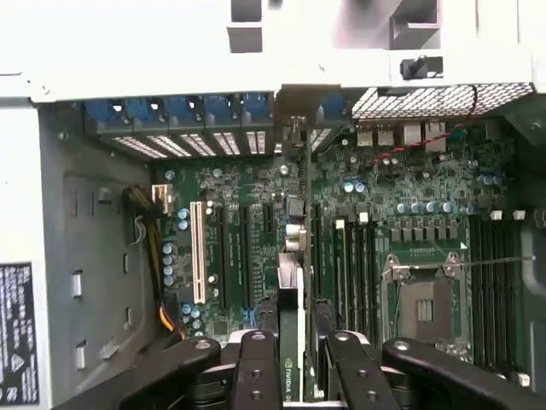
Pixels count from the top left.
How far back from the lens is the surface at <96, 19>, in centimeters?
30.9
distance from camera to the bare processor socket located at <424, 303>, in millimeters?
298
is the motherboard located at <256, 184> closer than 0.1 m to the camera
No.
